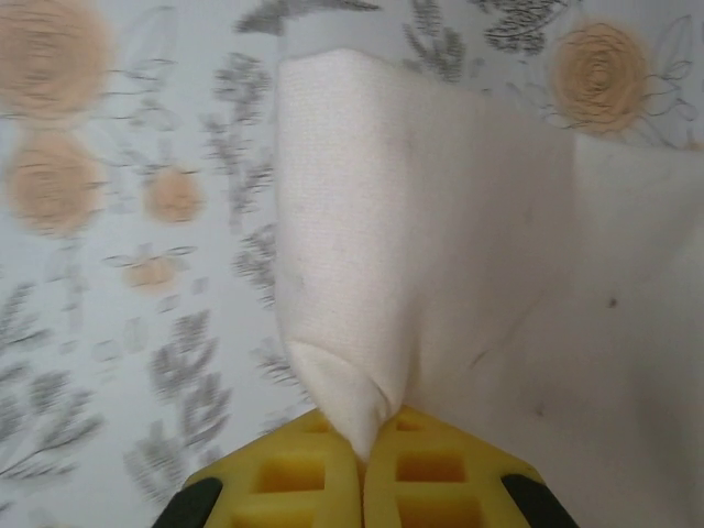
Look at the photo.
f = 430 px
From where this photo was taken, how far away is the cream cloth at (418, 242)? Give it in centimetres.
8.0

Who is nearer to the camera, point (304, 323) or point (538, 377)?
point (304, 323)

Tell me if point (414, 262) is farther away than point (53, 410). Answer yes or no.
no

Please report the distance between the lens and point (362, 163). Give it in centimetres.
7.3

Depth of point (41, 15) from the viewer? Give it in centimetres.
13.4

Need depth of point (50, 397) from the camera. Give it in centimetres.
14.3

